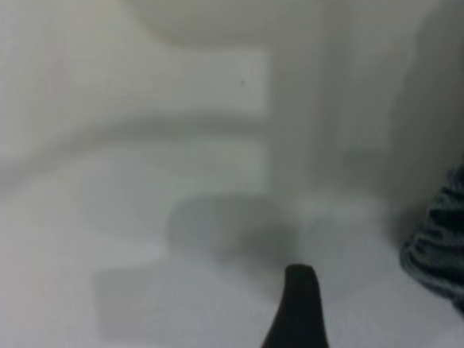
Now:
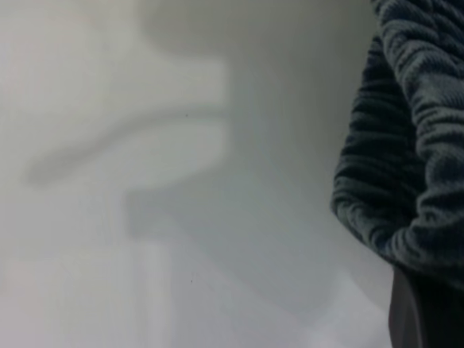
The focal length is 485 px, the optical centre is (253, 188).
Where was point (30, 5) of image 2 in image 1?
out of view
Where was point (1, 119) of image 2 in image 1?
out of view
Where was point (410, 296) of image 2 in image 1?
on the gripper
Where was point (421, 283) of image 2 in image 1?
on the gripper
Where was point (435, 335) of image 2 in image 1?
on the gripper
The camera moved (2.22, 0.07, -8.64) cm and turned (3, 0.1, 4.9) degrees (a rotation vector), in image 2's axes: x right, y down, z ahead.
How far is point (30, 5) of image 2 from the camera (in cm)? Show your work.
Same point in image 1: out of view, so can't triangulate
Estimated depth ≈ 18.2 cm
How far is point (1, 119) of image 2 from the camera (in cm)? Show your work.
Same point in image 1: out of view, so can't triangulate
Estimated depth ≈ 18.5 cm
